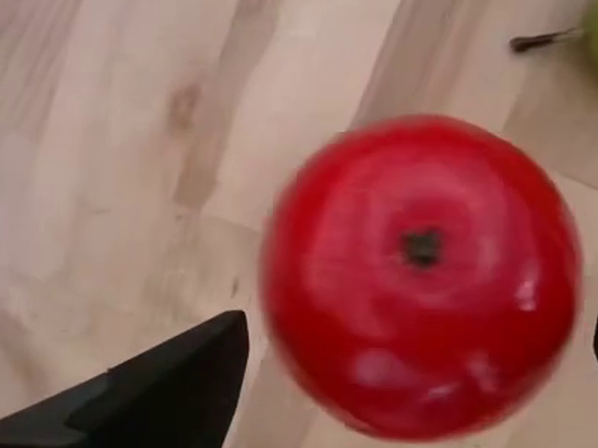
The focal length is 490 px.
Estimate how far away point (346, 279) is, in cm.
9.0
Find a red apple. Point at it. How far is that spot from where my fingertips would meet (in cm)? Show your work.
Where the fingertips would meet: at (417, 335), depth ~ 11.0 cm
Red apple: at (421, 277), depth ~ 8.8 cm
Ahead = object depth - fingertip depth = 8.8 - 11.0 = -2.2 cm
Right of the fingertips ~ -0.1 cm
Down from the fingertips ~ -1.4 cm
Total distance = sqrt(ahead**2 + right**2 + down**2) = sqrt((-2.2)**2 + (-0.1)**2 + (-1.4)**2) = 2.6 cm
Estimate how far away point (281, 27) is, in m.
0.16
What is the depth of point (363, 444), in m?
0.18
